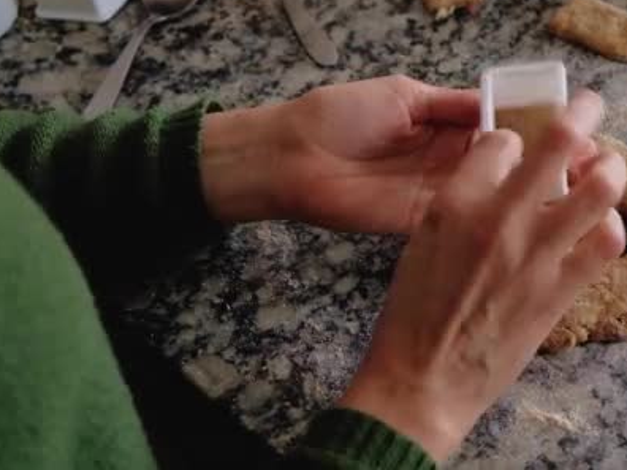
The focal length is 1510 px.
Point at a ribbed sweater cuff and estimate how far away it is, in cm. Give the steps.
Position in the image: (186, 173)
Edges: (182, 109), (190, 241)
Span in pixels = √((190 - 182)² + (241 - 109)²) = 132 px
Real span ≈ 6.9 cm
Distance from the camera = focal length · real span / span in pixels = 1510 · 6.9 / 132 = 78.9 cm
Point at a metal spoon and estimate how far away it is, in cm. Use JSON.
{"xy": [160, 5], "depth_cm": 96.6}
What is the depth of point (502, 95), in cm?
70.8
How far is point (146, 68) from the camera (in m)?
0.937
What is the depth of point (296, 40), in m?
0.945
